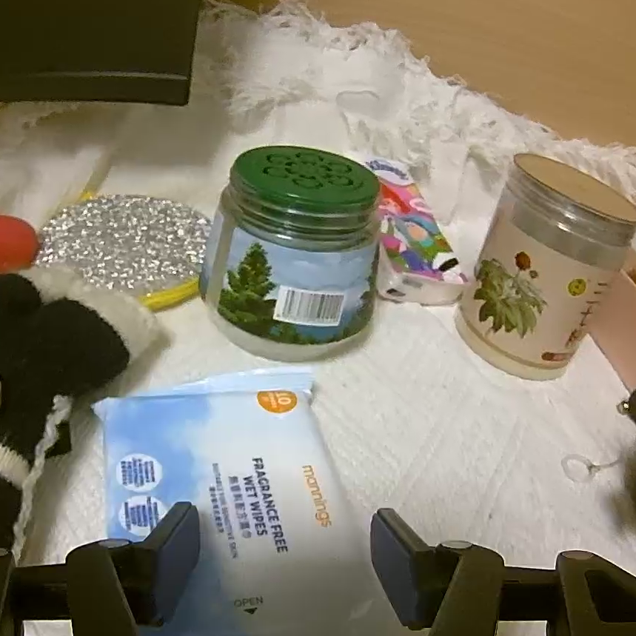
1. If the camera rolled a half turn around its lens axis, which side of the image would the glittery disc be on, left or right?
1: left
2: right
2
2. From the camera's view, does putting your hand on the left side of the glittery disc and pushing move the glittery disc toward the floral canister?
1: yes
2: no
1
3. In image pixels, stepping by dx = x of the green-lidded jar minus x of the colourful tissue pack moves you which way, left or right?
1: left
2: right
1
4. If the picture were rotated 90 degrees to the left, would the green-lidded jar sit below or above the floral canister?
1: below
2: above
1
